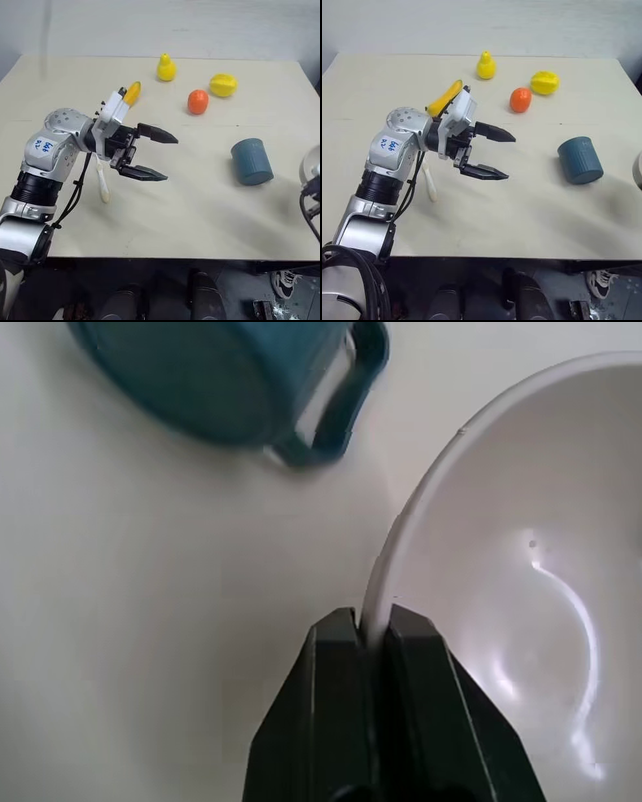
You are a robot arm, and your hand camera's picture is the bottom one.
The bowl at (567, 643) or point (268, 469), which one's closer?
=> bowl at (567, 643)
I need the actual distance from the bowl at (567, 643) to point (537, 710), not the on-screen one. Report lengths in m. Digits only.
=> 0.021
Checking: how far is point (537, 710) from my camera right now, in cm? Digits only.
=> 13.6
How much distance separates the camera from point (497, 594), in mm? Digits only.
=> 134
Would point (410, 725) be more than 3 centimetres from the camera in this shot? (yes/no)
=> Yes
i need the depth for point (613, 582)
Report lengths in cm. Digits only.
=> 14.2
